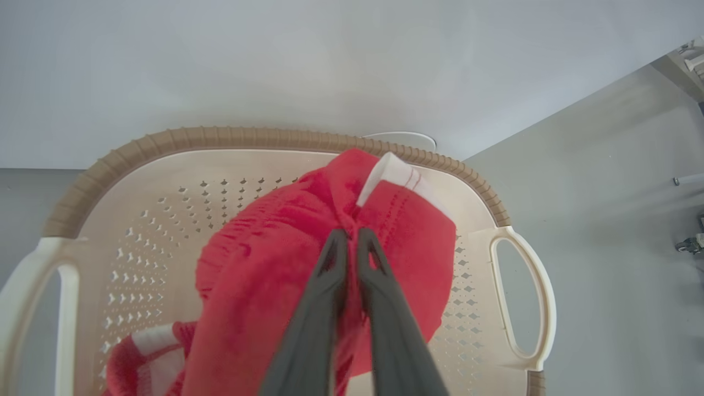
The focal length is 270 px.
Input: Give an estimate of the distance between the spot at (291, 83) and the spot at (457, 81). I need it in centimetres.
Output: Straight line: 9.1cm.
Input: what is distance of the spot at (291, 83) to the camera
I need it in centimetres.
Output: About 13.2cm.
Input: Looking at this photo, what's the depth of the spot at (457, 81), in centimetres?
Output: Depth: 14.9cm.
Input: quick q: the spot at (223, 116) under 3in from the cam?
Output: nope
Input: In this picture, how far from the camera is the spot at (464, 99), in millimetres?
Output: 167mm.
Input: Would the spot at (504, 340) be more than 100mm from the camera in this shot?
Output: yep
